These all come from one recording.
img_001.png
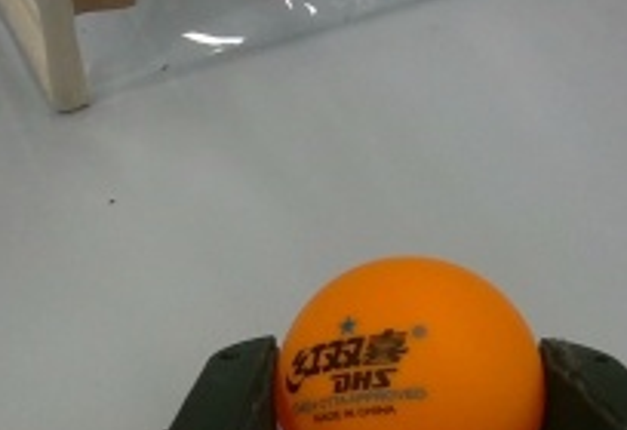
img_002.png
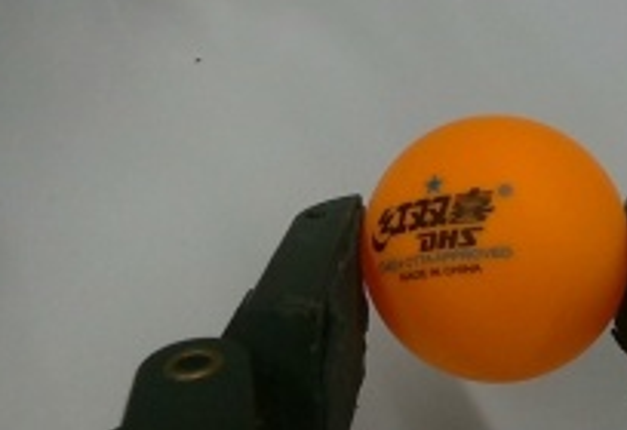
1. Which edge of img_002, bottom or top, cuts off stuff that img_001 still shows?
top
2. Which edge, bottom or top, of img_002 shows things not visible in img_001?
bottom
